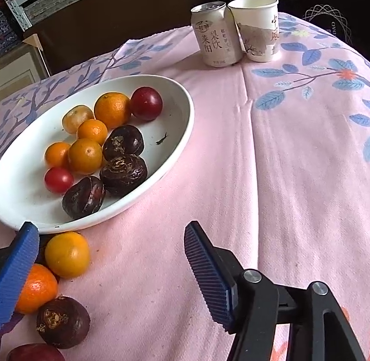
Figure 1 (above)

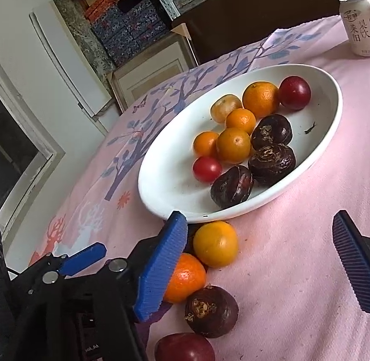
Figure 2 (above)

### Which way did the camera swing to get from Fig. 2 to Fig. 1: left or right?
right

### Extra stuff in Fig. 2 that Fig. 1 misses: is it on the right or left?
left

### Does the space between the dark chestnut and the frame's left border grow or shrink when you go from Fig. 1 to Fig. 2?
grow

